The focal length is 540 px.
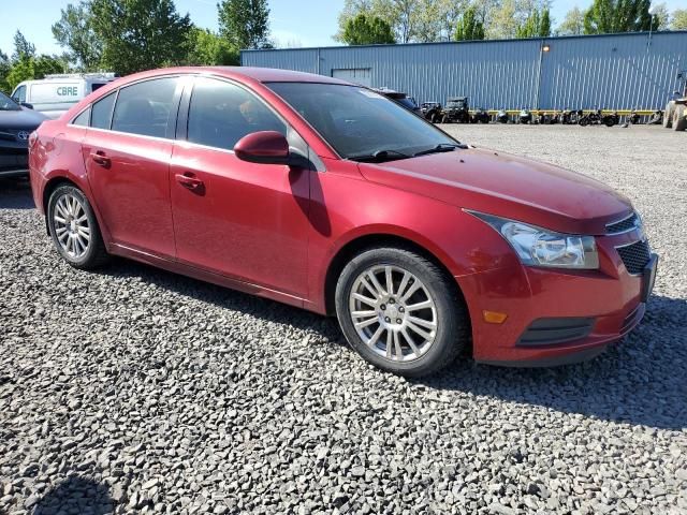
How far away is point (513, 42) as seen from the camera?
109ft

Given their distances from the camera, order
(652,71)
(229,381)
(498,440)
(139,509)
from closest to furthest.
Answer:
1. (139,509)
2. (498,440)
3. (229,381)
4. (652,71)

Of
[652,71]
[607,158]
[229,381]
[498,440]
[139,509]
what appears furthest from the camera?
[652,71]

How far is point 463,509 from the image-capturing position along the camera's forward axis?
2084 millimetres

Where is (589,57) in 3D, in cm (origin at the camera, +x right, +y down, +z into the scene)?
(1455, -1183, 3219)

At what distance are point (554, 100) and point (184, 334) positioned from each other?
3441 centimetres

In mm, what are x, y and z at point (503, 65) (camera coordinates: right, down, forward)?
(9978, -11914, 33875)

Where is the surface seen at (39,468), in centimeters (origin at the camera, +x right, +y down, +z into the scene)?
(-127, 88, 227)

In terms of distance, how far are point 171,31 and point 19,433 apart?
6467cm

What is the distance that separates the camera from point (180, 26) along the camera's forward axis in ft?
196

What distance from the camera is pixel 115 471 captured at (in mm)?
2252

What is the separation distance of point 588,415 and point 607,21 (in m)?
65.6

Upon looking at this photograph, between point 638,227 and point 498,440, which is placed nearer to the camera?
point 498,440

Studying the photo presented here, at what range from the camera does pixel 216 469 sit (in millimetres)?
2275

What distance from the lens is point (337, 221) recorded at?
302 centimetres

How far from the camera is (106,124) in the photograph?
14.0 feet

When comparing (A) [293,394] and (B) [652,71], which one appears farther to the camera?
(B) [652,71]

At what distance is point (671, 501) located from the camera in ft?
6.98

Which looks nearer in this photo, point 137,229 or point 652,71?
point 137,229

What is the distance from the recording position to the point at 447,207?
9.00 ft

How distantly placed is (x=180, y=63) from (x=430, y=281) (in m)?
64.9

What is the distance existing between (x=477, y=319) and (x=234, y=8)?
7825cm

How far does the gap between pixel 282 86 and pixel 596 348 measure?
2.50m
